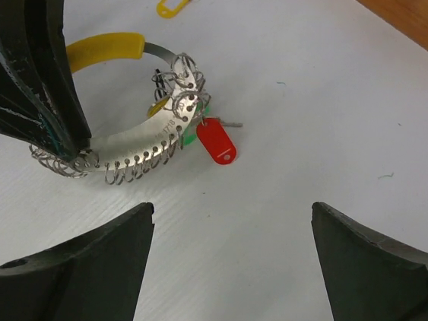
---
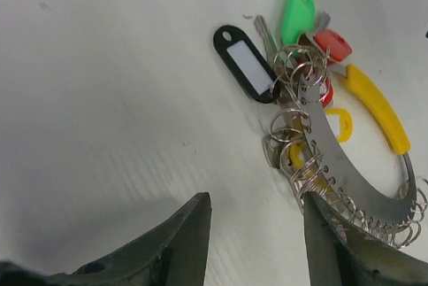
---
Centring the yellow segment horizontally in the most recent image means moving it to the left.
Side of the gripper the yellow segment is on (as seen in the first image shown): left
